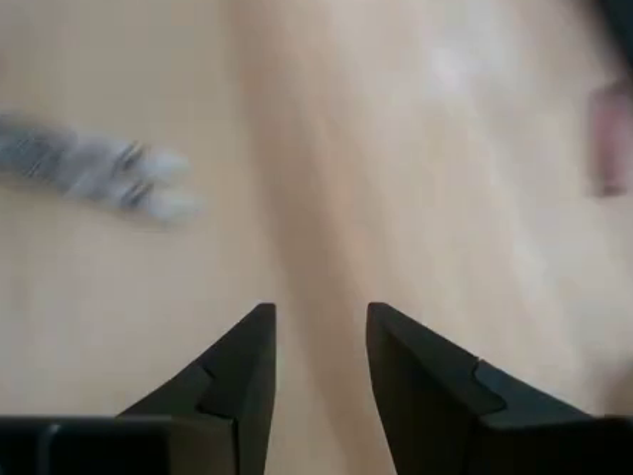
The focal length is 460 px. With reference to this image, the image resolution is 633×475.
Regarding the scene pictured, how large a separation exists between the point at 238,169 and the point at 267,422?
132mm

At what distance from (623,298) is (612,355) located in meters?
0.04

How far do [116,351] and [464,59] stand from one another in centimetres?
24.6

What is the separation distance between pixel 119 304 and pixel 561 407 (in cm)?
14.3

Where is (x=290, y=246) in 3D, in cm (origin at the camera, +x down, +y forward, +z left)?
(0.4, 19.4, 1.1)

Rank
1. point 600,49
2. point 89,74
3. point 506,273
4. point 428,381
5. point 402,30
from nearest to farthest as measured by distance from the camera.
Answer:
1. point 428,381
2. point 89,74
3. point 506,273
4. point 402,30
5. point 600,49

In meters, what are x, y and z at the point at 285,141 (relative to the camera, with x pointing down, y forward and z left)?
(-0.044, 0.213, 0.014)

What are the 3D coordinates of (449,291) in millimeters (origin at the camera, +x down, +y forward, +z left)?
(25, 216, -60)

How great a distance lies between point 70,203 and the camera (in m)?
0.17

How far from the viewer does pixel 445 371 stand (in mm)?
73

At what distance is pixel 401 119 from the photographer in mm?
243

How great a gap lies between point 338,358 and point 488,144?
0.493 feet

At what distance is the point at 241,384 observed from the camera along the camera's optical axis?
65 millimetres

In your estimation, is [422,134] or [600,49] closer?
[422,134]

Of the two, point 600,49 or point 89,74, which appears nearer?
point 89,74

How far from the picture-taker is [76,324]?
6.06 inches

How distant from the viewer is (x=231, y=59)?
0.22m

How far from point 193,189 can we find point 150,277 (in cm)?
4.1

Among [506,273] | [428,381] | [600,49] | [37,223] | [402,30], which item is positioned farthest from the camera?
[600,49]

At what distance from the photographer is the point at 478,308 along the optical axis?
218 millimetres

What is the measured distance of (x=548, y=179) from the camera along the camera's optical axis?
0.875 ft

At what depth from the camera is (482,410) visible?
61 millimetres

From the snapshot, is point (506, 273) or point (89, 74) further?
point (506, 273)
